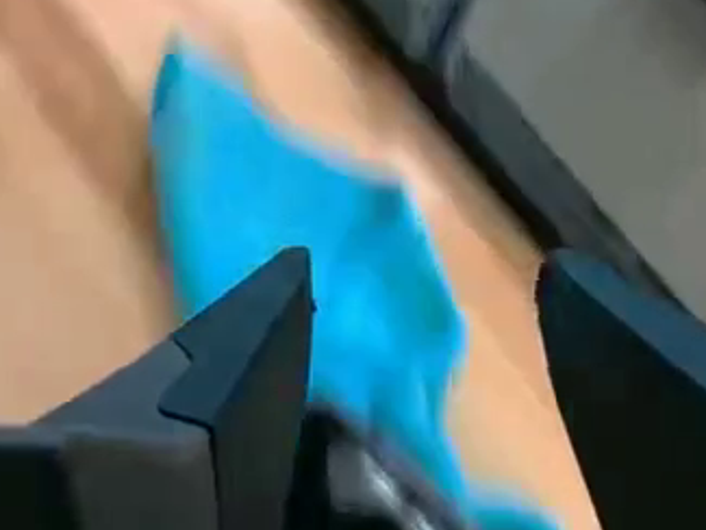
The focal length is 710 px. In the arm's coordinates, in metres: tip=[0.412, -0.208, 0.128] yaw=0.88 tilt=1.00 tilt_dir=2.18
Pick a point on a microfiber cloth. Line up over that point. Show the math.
Microfiber cloth: at (259, 196)
Spot straight below the gripper: (240, 453)
Error right in the picture ≈ -0.006 m (measured in the arm's xy plane; from this camera angle, the point appears right of the landing spot)
Error up in the picture ≈ 0.079 m
Picture right, in the arm's axes = (cos(yaw), sin(yaw)) = (cos(0.88), sin(0.88)) = (0.637, 0.771)
Picture up, in the arm's axes = (-sin(yaw), cos(yaw)) = (-0.771, 0.637)
Move = error right · picture right + error up · picture up = -0.006 · (0.637, 0.771) + 0.079 · (-0.771, 0.637) = (-0.065, 0.046) m
Goal = tip + move = (0.412, -0.208) + (-0.065, 0.046) = (0.347, -0.162) m
Distance to move = √((-0.065)² + 0.046²) = 0.080 m
Lined up before moving (within 0.02 m)? 0.080 ≥ 0.02, so no
